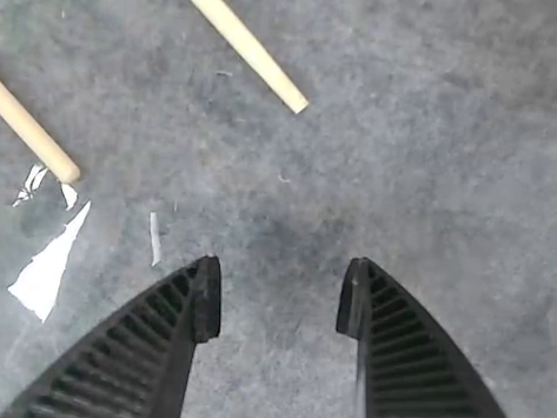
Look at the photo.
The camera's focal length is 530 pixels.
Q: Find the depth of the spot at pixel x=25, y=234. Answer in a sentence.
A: The depth is 14.5cm.
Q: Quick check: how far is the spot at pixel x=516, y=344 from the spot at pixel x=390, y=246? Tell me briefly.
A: Close to 4.4cm.
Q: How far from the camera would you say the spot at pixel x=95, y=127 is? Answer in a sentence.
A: That's 13.8cm.
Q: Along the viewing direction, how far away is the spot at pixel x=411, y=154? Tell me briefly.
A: 14.0cm, roughly.
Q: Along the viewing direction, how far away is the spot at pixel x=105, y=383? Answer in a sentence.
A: The spot at pixel x=105, y=383 sits about 8.4cm away.
